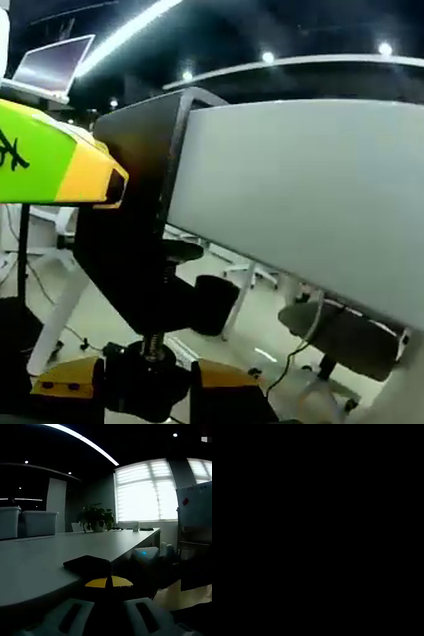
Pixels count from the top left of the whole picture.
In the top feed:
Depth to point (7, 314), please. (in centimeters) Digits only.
77.6
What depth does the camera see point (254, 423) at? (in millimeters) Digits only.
57
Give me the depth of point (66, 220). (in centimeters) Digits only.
125.8
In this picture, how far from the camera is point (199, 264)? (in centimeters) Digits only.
284.6
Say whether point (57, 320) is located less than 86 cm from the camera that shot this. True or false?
true
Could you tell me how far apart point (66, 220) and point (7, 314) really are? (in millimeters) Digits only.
621
